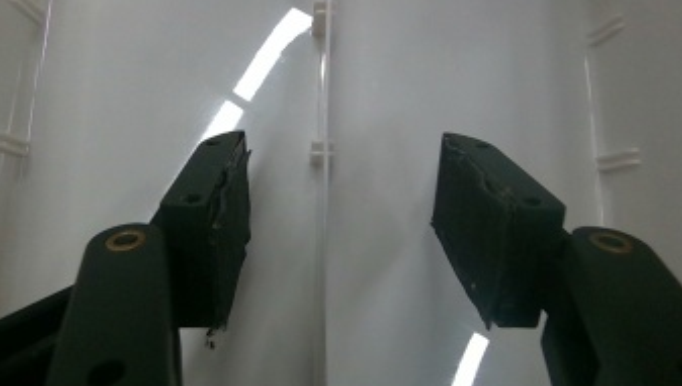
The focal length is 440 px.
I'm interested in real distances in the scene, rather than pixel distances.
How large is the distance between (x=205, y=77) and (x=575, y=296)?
10.3 cm

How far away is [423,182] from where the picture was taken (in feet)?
0.413

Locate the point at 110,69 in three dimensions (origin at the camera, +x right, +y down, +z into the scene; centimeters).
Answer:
(-6.5, -3.5, 11.9)

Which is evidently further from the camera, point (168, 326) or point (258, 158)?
point (258, 158)

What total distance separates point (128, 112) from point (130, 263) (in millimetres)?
68

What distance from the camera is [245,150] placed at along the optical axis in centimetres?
11.3

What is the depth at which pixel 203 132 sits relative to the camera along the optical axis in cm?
12.0

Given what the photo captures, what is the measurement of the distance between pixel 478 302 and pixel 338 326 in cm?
4.4

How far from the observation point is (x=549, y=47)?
135 mm

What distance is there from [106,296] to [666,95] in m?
0.135

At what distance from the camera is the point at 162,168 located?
0.387 feet

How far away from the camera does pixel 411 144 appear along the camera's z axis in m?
0.127

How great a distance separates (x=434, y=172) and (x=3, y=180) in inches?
4.57

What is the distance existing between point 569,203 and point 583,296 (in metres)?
0.074

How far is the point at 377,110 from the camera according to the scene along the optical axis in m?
0.127

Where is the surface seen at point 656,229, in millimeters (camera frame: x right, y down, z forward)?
(81, 9, 117)

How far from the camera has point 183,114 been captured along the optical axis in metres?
0.120

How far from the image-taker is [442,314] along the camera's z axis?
0.122 m

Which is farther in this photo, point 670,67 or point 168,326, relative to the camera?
point 670,67

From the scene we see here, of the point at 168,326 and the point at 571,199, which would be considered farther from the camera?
the point at 571,199

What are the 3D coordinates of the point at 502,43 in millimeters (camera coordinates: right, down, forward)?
(49, -45, 134)
